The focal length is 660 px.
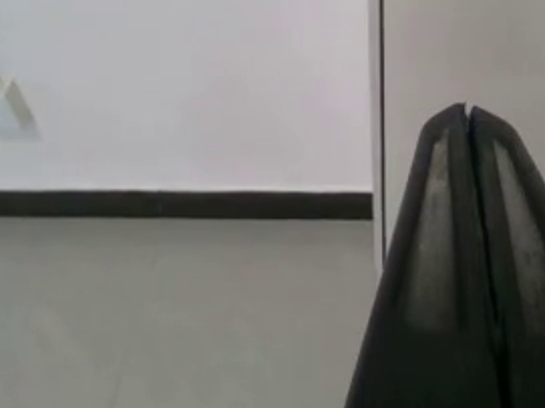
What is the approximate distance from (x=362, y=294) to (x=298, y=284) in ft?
0.346

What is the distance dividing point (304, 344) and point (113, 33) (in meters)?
0.521

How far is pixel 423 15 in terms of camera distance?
495 millimetres

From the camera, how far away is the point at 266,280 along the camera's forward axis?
110.7 cm

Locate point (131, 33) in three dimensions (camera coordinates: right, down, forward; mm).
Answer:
(-180, -226, 912)

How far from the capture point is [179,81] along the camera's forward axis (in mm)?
966

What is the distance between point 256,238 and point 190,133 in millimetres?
220

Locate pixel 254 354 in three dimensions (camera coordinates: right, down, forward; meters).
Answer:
(-0.021, 0.224, 1.037)

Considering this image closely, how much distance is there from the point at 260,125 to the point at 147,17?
0.226m

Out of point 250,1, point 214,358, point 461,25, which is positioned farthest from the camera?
point 214,358

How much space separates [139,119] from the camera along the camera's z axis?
1.036m

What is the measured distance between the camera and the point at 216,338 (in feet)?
3.486

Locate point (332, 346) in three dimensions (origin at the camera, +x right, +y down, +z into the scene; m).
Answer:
(0.095, 0.215, 1.023)

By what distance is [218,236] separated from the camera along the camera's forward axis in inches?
46.00

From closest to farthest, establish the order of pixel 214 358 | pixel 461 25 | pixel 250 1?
pixel 461 25 < pixel 250 1 < pixel 214 358

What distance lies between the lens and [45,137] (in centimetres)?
109.6

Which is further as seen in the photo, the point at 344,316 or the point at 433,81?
the point at 344,316

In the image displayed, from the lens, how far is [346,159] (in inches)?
41.18

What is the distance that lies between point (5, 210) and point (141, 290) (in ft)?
0.965

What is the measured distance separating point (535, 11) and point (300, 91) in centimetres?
49.3

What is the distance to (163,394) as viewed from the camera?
1.024 metres

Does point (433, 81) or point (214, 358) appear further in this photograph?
point (214, 358)

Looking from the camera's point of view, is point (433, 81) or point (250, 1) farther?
point (250, 1)
